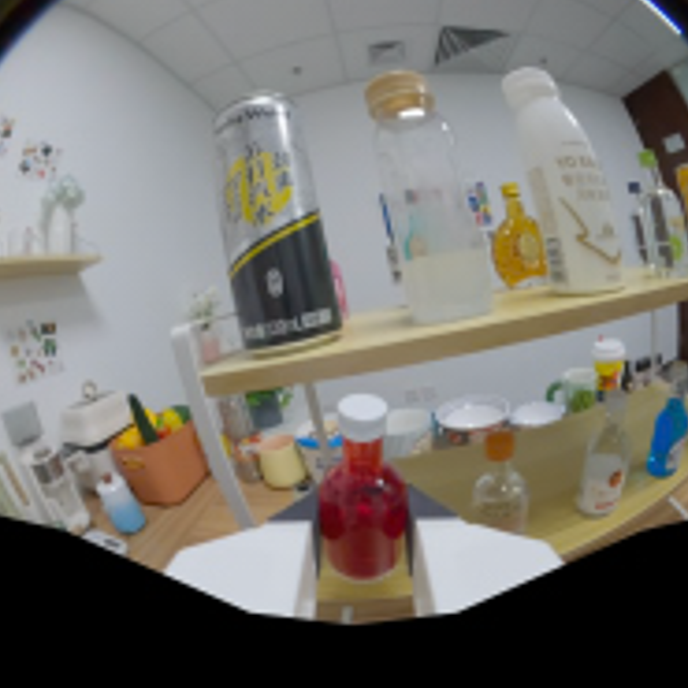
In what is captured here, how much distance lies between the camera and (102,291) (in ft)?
2.771

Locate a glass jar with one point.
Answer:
[425,202]

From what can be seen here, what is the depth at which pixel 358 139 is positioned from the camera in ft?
5.826

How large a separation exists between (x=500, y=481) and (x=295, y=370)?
0.438 ft

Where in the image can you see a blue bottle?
(667, 440)

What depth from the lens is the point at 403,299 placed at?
1.916m

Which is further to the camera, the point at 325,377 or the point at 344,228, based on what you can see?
the point at 344,228

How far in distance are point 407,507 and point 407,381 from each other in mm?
1934

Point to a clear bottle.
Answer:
(604,463)

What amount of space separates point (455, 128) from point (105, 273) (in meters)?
2.095

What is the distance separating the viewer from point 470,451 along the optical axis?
0.324 metres

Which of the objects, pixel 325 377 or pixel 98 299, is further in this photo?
pixel 98 299

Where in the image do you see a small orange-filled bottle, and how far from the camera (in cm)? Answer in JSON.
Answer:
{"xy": [518, 239], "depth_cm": 23.7}

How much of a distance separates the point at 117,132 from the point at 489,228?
2.060m

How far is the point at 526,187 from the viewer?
1691 millimetres

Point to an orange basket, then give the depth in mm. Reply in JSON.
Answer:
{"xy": [161, 459], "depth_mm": 537}

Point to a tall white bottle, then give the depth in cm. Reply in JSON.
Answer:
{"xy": [567, 184], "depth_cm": 12.6}

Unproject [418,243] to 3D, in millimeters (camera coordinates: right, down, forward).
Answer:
(35, -47, 146)

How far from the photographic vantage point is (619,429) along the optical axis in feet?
0.505

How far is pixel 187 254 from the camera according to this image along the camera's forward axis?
1.402 m

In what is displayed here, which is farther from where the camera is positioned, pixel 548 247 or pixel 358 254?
pixel 358 254

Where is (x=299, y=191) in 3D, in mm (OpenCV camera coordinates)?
(-22, -75, 147)

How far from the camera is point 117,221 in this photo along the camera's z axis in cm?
91.3
